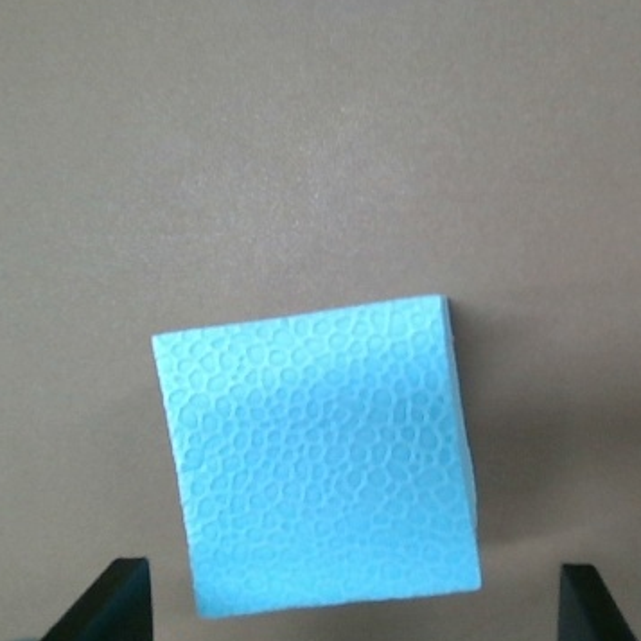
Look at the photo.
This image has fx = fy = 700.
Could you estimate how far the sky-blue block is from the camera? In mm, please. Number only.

143

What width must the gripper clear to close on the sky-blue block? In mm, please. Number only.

61

